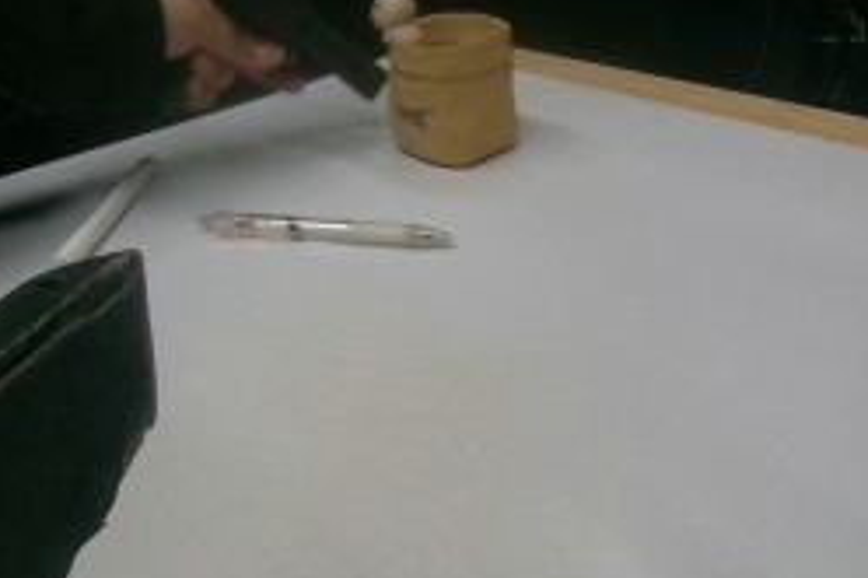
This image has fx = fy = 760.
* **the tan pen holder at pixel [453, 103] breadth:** 7.5 cm
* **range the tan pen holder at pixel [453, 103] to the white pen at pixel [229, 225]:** 14.6 cm
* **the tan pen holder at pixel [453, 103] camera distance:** 44.9 cm
